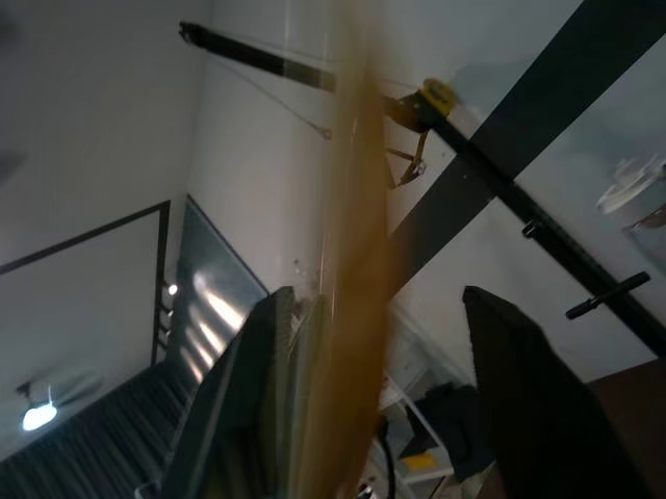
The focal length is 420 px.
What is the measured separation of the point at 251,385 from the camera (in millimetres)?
73

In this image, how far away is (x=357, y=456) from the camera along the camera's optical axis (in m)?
0.076

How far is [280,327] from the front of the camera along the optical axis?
8.4 centimetres

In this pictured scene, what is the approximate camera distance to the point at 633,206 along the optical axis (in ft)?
1.220

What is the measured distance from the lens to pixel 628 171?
38.0 cm

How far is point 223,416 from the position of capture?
2.69 inches

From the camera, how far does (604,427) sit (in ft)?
0.227

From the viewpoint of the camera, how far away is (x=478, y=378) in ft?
0.318

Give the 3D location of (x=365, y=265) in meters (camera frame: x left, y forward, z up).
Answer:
(-0.007, 0.088, -0.005)

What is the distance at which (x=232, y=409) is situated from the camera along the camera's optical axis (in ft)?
0.227

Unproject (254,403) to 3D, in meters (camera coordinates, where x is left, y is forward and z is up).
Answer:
(0.013, 0.070, -0.027)

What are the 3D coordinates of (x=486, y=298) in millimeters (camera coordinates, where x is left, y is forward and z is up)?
(-34, 94, -12)
